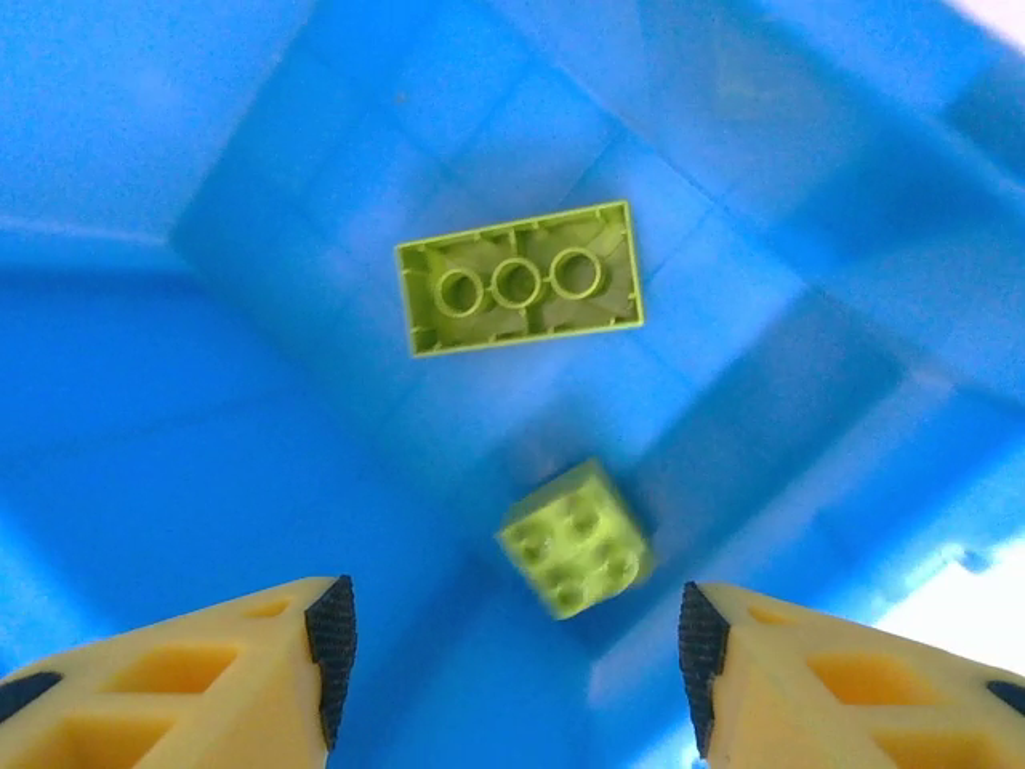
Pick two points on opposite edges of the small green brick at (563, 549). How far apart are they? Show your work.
Physical size ≈ 3.3 cm
Endpoints: (524, 573), (627, 511)
Apparent size = √((627 - 524)² + (573 - 511)²) = 120 px
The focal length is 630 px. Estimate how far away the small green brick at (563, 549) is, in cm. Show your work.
Depth = focal length · physical size / apparent size = 630 · 3.3 / 120 = 17.3 cm
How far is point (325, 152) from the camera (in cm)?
20.0
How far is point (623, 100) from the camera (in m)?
0.159
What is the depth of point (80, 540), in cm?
11.5
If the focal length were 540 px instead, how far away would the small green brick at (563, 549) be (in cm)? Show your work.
Depth = focal length · physical size / apparent size = 540 · 3.3 / 120 = 14.8 cm
